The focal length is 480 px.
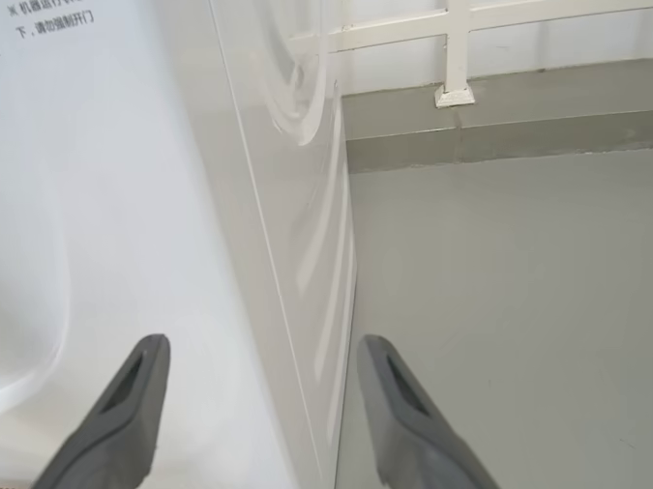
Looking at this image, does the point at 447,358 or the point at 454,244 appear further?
the point at 454,244

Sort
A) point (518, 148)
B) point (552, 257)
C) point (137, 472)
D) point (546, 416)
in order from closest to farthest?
point (137, 472) → point (546, 416) → point (552, 257) → point (518, 148)

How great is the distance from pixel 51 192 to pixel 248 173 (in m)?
0.086

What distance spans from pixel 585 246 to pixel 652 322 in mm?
155

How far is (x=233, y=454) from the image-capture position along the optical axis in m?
0.298

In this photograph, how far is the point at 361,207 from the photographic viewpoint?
0.891m

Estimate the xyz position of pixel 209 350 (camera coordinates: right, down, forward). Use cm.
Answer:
(-5.9, 5.5, 23.4)

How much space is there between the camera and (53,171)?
0.177 meters

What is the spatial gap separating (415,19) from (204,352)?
2.983 feet

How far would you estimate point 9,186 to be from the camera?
20.4cm

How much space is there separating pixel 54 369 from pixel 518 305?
1.920 feet

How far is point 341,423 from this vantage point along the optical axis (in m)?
0.545

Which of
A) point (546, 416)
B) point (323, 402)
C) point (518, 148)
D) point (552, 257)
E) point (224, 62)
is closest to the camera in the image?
point (224, 62)

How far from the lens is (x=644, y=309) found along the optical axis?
647 mm

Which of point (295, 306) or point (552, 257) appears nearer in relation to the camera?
point (295, 306)

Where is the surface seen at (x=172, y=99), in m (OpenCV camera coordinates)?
(-0.052, -0.049, 0.158)

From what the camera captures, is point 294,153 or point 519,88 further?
point 519,88

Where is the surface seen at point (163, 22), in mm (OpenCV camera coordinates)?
(-51, -70, 147)

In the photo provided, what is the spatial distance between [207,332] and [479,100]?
95.1 centimetres

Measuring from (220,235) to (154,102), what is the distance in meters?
0.059

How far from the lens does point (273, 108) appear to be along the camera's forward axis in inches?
10.52

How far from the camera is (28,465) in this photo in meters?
0.357

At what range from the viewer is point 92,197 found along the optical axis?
0.601 ft
